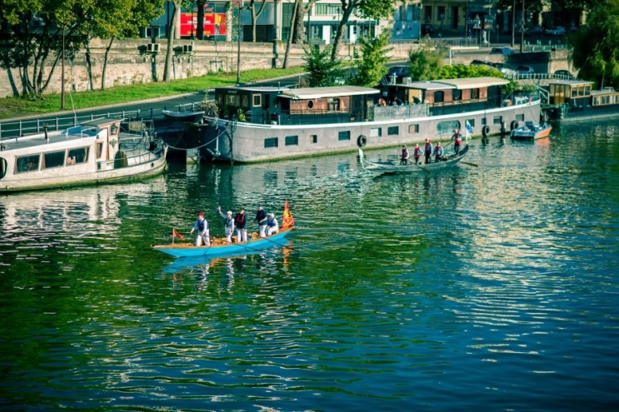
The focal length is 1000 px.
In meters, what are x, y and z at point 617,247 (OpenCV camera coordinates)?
(17.64, 2.38, 57.28)

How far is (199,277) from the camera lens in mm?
50594

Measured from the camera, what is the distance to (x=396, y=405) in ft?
115

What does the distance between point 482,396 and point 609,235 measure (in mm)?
27507

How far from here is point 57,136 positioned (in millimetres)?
73875

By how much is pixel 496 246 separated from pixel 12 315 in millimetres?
27122

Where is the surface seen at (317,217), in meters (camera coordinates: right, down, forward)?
(0.53, 0.74, 63.88)

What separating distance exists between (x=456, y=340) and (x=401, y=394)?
21.0 ft

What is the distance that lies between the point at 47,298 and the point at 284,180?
1250 inches

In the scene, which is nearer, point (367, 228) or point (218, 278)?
point (218, 278)

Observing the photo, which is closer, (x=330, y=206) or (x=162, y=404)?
(x=162, y=404)

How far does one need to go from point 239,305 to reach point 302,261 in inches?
334

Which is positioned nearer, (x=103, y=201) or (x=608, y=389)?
(x=608, y=389)

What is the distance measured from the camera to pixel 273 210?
65.4 metres

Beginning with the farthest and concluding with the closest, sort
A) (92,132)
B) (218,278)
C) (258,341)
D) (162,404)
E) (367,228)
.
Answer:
(92,132), (367,228), (218,278), (258,341), (162,404)

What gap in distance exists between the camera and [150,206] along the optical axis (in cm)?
6631

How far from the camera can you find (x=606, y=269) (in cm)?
5259

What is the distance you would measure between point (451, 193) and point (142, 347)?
1436 inches

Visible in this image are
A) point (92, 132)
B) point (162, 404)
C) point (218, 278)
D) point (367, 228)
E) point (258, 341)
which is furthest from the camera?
point (92, 132)

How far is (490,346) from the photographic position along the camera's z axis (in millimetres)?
40938

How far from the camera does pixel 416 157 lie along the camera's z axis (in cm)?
7969

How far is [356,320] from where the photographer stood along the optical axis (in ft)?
145

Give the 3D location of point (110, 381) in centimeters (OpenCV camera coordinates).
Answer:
(-738, 652, 3712)
